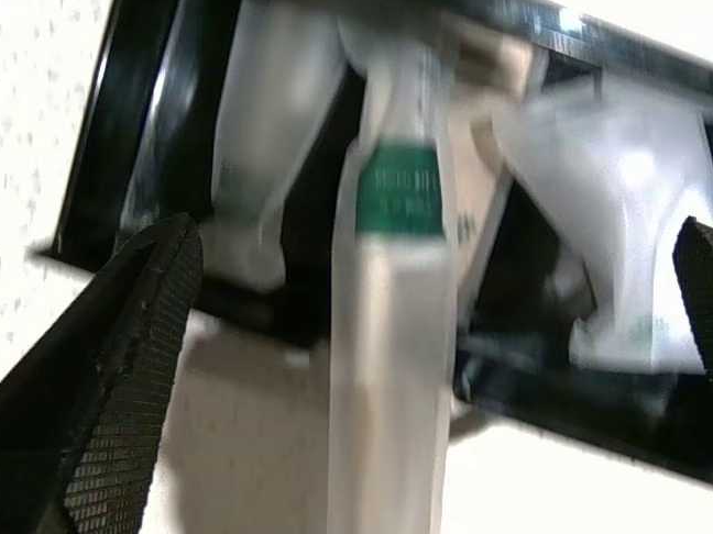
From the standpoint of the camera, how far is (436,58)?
19.9 cm

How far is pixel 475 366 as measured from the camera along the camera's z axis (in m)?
0.230

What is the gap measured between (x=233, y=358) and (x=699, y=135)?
6.73 inches

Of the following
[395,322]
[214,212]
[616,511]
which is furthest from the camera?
[616,511]

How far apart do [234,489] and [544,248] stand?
147mm

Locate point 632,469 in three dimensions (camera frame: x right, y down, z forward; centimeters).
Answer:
(10.1, 7.4, 25.7)

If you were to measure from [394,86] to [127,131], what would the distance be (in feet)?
0.278

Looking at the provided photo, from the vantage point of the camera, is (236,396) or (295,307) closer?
(295,307)

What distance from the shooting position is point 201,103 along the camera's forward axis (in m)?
0.234

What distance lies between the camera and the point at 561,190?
0.656 ft

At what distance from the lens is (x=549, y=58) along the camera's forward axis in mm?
211

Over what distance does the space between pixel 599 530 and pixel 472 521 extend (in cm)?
4.7

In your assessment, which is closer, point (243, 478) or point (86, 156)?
point (86, 156)

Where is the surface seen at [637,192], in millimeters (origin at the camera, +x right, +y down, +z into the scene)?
(77, -21, 194)

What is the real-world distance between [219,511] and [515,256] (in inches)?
5.91

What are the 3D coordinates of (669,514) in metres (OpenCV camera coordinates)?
(0.116, 0.092, 0.260)

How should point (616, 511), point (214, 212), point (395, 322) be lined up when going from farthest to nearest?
point (616, 511)
point (214, 212)
point (395, 322)

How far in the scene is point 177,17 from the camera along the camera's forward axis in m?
0.225

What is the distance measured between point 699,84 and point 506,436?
0.470ft

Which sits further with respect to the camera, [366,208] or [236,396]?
[236,396]

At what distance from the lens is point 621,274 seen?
192mm

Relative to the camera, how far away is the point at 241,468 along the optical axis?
10.65 inches

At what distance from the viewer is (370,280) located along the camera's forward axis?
0.611 feet
